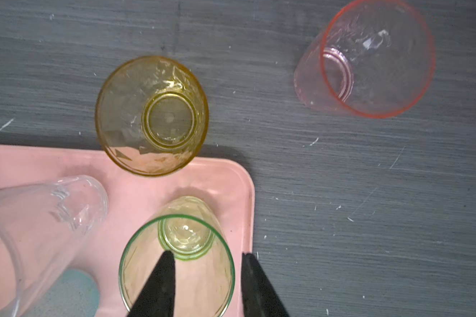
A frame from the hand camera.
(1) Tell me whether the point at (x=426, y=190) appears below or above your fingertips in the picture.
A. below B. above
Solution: B
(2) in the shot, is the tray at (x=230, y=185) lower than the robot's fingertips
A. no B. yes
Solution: A
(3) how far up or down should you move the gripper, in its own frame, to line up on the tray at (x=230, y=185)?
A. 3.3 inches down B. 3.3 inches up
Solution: A
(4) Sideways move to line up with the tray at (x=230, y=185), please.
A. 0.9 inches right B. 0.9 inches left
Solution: A
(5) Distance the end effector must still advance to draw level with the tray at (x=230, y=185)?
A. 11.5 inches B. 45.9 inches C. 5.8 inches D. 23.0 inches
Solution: C
